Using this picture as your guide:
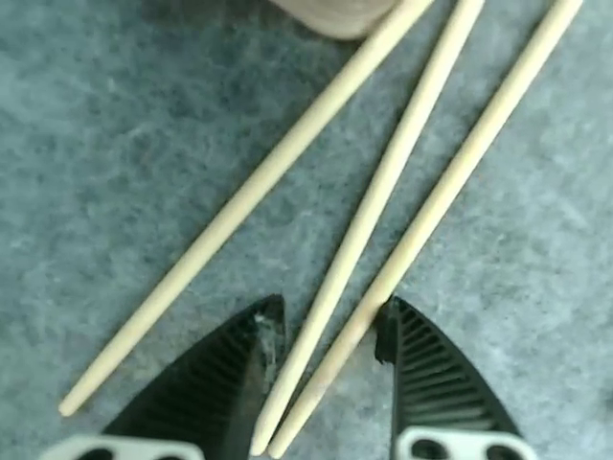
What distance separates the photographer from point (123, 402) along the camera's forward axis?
134mm

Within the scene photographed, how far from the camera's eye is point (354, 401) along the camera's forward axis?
0.14 m

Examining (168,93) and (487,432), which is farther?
(168,93)

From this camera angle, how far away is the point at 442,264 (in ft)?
0.41

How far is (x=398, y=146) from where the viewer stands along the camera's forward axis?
0.12 m

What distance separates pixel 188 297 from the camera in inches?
4.96

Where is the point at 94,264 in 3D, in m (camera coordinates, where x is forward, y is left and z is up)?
(0.123, 0.063, -0.010)

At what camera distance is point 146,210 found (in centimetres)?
12.0

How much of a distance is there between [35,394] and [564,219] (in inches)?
6.50

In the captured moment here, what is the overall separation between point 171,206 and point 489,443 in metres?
0.09

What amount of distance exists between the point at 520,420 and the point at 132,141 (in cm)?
14.1

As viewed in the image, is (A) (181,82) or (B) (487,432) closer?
(B) (487,432)

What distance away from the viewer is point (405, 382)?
0.09 metres

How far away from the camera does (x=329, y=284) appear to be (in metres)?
0.12

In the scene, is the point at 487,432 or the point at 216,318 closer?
the point at 487,432

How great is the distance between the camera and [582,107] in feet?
0.38

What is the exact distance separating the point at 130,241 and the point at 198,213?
2.1 centimetres

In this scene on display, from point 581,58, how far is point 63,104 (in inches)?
5.31

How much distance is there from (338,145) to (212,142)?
0.03 metres

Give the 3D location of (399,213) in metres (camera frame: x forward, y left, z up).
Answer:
(0.121, -0.024, 0.005)

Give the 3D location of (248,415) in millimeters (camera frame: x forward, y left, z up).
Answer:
(97, 15, -42)
